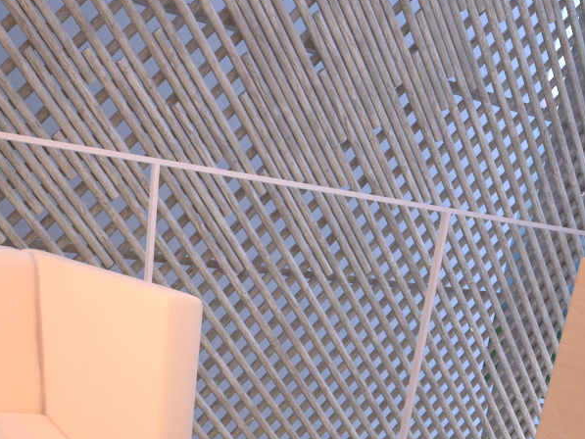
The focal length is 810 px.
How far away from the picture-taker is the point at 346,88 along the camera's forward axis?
351cm

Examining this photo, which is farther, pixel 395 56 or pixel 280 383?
pixel 395 56

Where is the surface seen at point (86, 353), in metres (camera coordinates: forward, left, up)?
(0.67, 0.17, -0.10)

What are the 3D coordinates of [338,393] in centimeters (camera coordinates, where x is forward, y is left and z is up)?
(365, -21, -71)

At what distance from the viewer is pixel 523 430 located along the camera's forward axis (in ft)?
14.4

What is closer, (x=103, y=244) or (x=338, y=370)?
(x=103, y=244)

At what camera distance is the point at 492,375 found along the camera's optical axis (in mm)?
4102

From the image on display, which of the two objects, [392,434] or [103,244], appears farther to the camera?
[392,434]

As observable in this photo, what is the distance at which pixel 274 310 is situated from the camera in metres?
3.37

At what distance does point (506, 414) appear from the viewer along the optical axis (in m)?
4.27

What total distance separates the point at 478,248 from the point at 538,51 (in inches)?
30.5

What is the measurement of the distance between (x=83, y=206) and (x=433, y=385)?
1.83 metres

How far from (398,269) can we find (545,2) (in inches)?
47.0

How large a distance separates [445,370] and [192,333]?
353cm

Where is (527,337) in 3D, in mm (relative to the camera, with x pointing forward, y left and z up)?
(4204, -1168, -549)

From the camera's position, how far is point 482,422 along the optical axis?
13.5 feet

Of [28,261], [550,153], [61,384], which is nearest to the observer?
[61,384]

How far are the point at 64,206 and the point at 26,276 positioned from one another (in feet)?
6.95

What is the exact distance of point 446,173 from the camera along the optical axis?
12.5ft

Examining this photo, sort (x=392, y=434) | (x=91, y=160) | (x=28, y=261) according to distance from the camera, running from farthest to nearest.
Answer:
(x=392, y=434) > (x=91, y=160) > (x=28, y=261)

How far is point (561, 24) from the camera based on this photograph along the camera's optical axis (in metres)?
4.10

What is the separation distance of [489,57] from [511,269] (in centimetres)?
87

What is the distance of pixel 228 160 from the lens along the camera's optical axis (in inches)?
127
